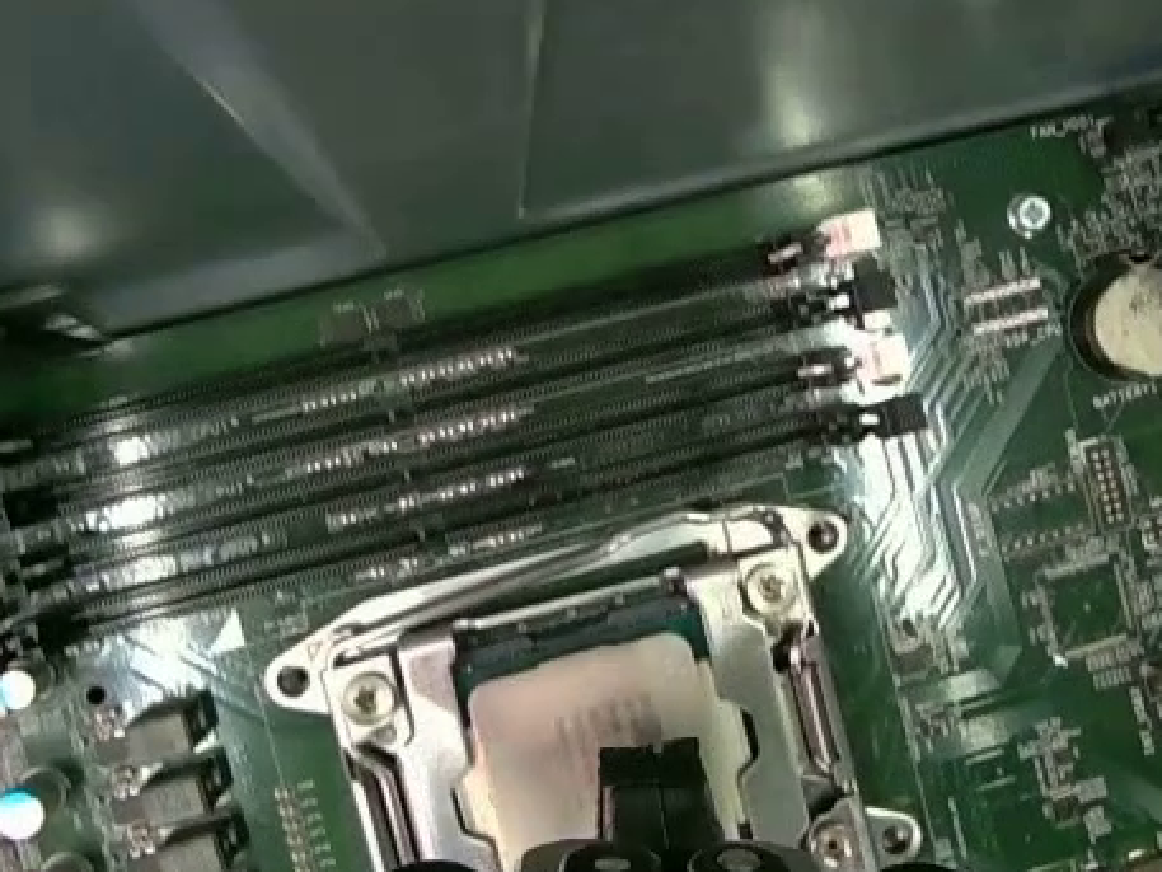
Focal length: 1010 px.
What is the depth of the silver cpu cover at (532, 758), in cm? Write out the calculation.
True size ≈ 8.1 cm
Endpoints: (360, 800), (830, 686)
Apparent size = √((830 - 360)² + (800 - 686)²) = 484 px
Distance from the camera = focal length × true size / apparent size = 1010 × 8.1 / 484 = 16.9 cm
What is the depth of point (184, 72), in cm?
7.8
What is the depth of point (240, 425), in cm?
16.8
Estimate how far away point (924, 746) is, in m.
0.180
